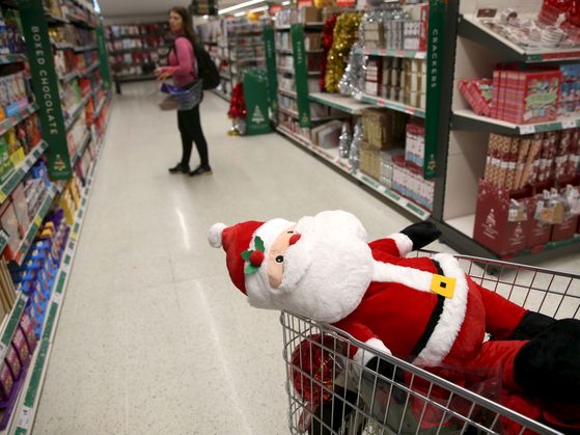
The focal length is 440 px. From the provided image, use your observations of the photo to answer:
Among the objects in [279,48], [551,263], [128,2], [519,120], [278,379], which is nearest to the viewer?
[278,379]

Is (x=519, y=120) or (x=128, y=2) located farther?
(x=128, y=2)

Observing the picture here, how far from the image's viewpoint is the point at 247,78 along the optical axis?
6.64 metres

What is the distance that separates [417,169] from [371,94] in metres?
0.89

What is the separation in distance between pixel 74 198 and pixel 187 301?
1.96m

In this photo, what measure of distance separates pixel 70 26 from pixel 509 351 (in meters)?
6.23

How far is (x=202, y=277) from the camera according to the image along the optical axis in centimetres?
279

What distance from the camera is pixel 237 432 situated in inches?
67.1

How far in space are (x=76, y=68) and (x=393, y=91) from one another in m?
3.79

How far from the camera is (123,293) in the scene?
2689 mm

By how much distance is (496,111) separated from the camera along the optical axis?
2444 mm

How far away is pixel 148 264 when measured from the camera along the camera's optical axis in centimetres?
302

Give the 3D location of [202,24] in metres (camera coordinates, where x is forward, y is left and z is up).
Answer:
(13.22, 2.59, 5.75)

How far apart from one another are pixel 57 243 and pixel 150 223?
84 centimetres

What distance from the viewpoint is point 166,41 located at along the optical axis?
1724 centimetres

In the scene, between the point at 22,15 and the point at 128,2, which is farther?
the point at 128,2

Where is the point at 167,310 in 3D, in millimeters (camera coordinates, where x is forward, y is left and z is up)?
(2475, 681, -520)

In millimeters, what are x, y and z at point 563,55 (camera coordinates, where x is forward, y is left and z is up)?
(2228, -1398, 826)

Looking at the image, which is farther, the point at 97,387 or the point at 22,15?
the point at 22,15

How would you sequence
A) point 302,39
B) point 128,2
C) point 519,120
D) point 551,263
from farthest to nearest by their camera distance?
1. point 128,2
2. point 302,39
3. point 551,263
4. point 519,120

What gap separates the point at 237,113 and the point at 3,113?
14.9ft

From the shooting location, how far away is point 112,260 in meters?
3.12

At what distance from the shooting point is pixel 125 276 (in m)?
2.88
